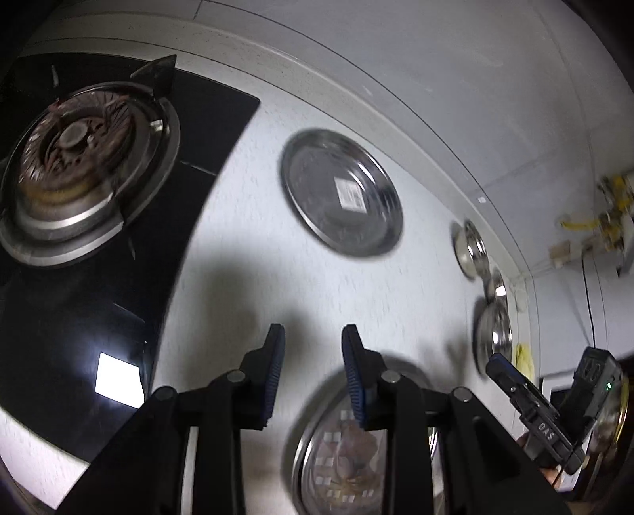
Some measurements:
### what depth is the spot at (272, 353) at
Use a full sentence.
In camera coordinates, the spot at (272, 353) has a depth of 3.7 in.

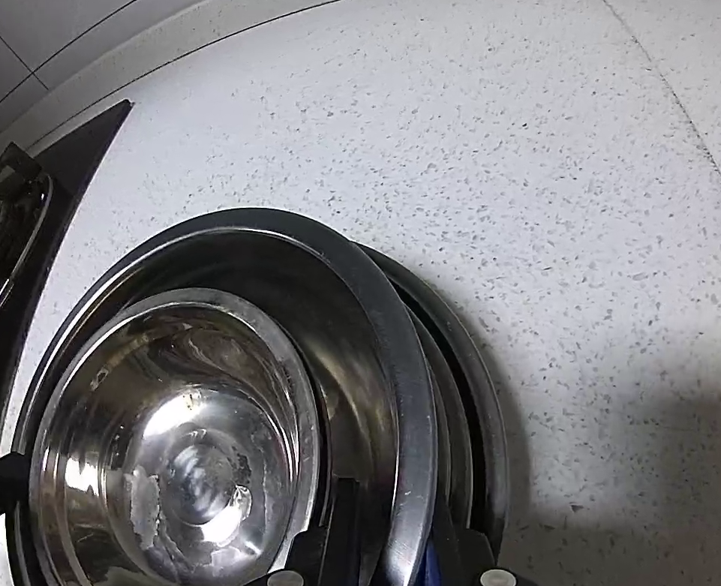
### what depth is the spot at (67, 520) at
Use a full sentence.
In camera coordinates, the spot at (67, 520) has a depth of 5.4 in.

